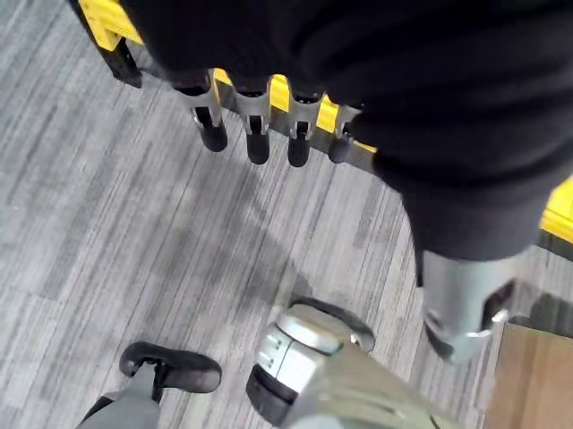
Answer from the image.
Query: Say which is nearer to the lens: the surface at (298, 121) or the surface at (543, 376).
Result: surface at (298, 121)
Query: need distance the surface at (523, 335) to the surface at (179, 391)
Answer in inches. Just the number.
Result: 31.1
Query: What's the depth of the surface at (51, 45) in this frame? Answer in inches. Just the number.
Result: 22.0
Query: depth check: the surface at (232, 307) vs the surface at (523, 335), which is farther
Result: surface at (523, 335)
